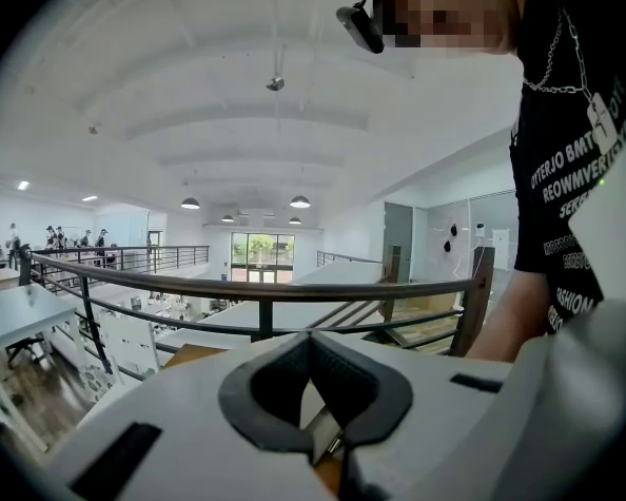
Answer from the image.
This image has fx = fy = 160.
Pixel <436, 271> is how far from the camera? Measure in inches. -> 134.1
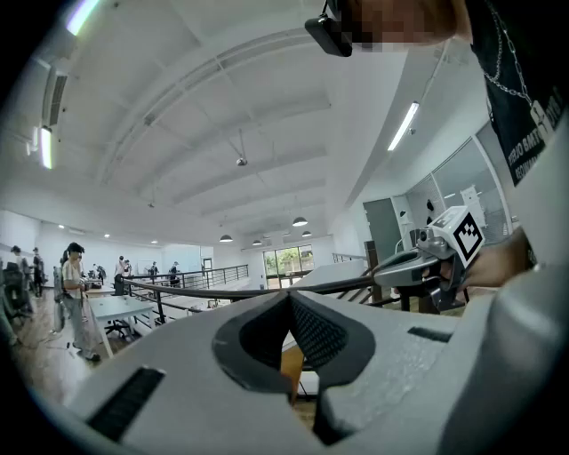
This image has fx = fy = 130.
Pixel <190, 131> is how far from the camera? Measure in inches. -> 79.9
